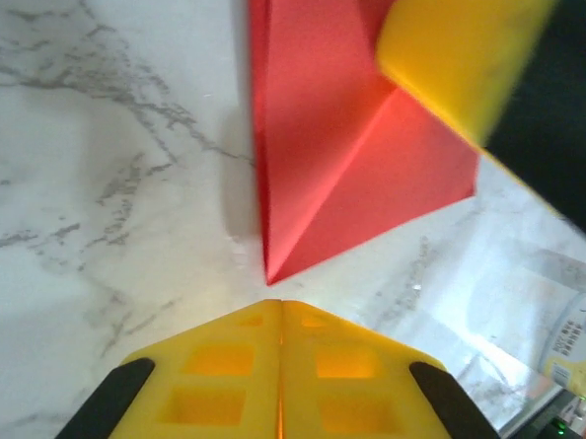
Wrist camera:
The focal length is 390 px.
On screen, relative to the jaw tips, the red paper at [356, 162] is higher.
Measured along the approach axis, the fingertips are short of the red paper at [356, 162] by 1.1in.
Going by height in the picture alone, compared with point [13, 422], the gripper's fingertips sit higher.
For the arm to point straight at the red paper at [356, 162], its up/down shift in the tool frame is 1.2in up.
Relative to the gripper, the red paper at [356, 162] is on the right.
